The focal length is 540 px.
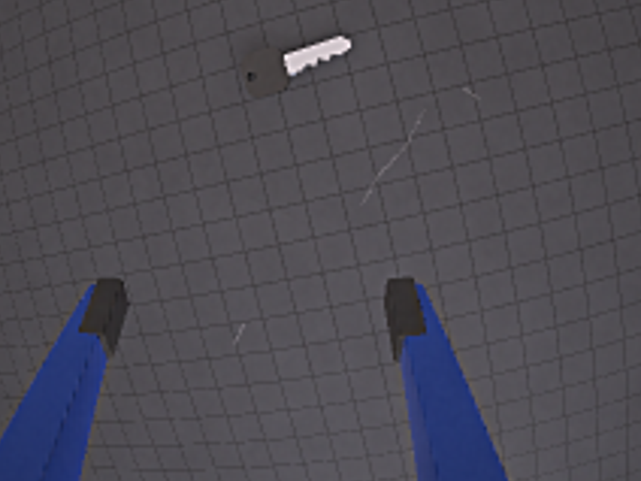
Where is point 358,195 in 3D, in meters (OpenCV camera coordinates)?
(0.016, -0.019, 0.222)

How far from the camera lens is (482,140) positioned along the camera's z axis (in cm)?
20.9

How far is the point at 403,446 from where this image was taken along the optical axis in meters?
0.242

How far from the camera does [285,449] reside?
25.2cm

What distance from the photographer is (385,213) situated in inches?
8.71

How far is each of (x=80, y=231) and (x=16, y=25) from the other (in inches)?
4.42

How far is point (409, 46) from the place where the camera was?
206 mm

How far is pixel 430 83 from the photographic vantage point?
208mm

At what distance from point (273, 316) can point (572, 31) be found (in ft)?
0.578

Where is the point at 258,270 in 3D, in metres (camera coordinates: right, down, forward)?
(-0.027, 0.013, 0.235)

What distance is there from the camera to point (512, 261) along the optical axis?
0.713 ft

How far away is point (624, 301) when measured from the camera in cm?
21.3
